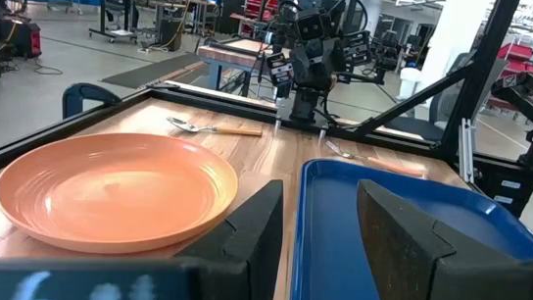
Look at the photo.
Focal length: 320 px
Comparing the plate at column 107, row 192 with the tray at column 333, row 288, the fingertips are nearer to the tray.
